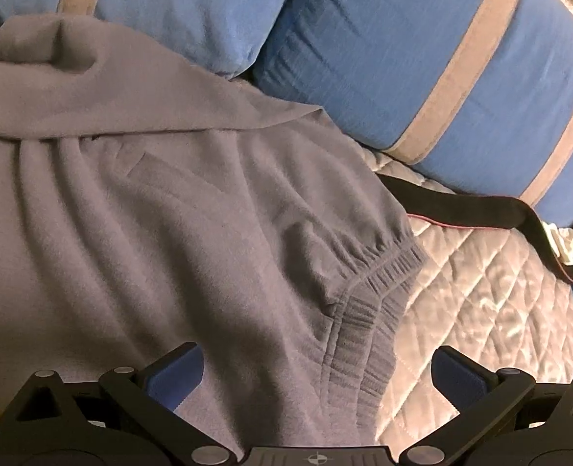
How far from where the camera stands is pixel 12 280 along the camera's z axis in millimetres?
160

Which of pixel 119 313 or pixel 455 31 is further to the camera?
pixel 455 31

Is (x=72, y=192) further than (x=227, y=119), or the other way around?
(x=227, y=119)

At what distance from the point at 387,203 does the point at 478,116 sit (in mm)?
179

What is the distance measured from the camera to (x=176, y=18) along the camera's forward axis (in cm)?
28.7

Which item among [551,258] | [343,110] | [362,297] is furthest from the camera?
[551,258]

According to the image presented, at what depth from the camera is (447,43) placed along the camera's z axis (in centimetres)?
33.1

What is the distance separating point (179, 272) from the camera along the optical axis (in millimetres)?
193

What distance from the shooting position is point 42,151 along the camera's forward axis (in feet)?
0.652

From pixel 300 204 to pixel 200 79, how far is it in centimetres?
14.1

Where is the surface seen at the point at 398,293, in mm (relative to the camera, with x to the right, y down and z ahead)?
(95, 51, 293)

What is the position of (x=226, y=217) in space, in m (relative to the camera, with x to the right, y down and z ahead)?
(-0.037, -0.010, 0.223)

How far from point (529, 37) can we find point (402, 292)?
1.185ft

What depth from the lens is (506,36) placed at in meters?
0.325

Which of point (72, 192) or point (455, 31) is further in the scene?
point (455, 31)

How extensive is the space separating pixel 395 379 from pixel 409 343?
0.041 m

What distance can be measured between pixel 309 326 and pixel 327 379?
0.037 m

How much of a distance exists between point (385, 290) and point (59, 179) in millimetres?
254

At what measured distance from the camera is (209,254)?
199mm

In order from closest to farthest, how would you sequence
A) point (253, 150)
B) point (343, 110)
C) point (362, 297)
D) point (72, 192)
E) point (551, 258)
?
1. point (72, 192)
2. point (362, 297)
3. point (253, 150)
4. point (343, 110)
5. point (551, 258)

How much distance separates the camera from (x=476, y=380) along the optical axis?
0.087 metres

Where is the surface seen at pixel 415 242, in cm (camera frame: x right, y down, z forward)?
(12.4, 0.9, 33.5)

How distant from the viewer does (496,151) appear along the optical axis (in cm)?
41.1
